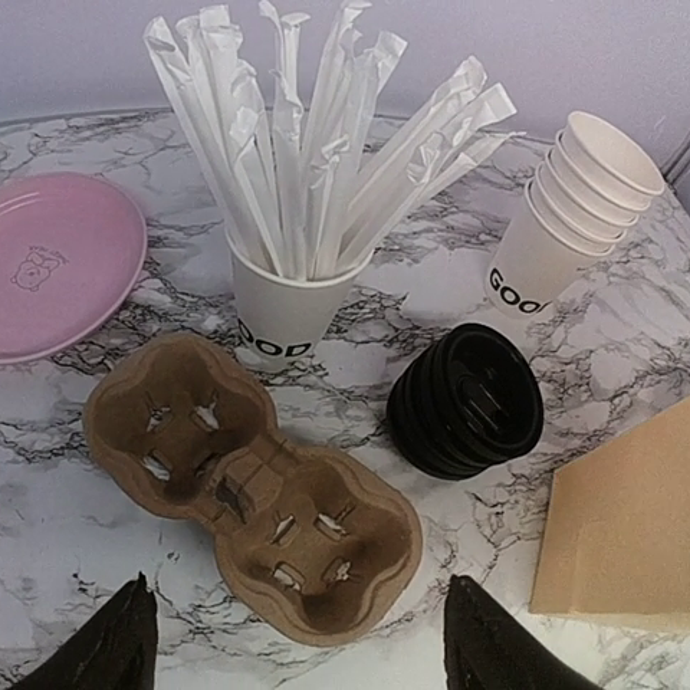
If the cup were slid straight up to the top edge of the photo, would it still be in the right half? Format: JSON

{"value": "yes"}

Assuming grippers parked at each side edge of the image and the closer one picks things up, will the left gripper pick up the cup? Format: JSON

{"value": "no"}

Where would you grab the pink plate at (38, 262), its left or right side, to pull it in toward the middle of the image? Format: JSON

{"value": "right"}

